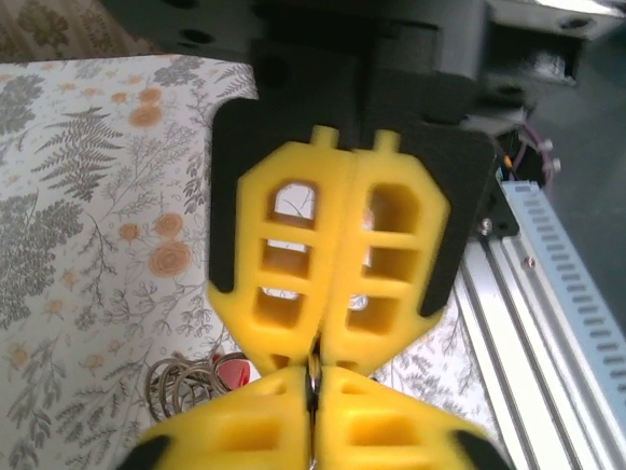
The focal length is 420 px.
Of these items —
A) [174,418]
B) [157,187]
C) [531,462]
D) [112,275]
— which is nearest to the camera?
[174,418]

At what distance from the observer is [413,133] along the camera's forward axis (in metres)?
0.077

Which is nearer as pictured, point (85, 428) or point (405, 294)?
point (405, 294)

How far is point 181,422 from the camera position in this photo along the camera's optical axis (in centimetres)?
6.8

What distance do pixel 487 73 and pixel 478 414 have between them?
292 mm

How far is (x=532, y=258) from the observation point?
39.7cm

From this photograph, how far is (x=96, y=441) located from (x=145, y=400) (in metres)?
0.042

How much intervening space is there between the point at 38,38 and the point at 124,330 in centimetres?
51.6

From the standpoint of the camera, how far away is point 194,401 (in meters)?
0.318

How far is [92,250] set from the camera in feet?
1.299

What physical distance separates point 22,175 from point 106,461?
32.6 centimetres

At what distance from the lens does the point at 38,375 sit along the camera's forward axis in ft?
1.073

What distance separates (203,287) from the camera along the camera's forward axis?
1.229ft

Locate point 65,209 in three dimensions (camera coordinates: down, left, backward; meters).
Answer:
(-0.026, 0.256, -0.424)

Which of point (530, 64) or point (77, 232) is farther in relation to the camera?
point (77, 232)

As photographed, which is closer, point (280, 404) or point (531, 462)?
point (280, 404)

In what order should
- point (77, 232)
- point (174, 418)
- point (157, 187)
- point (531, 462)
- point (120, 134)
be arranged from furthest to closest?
1. point (120, 134)
2. point (157, 187)
3. point (77, 232)
4. point (531, 462)
5. point (174, 418)

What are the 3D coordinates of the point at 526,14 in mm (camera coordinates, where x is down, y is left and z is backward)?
(-41, -40, -79)

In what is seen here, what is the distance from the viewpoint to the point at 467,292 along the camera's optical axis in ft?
1.232

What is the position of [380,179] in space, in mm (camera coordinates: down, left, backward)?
(-11, -13, -80)

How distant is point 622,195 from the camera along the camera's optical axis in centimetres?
44.2

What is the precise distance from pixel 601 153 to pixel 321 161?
0.522 metres

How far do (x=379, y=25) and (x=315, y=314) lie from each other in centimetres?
5.7
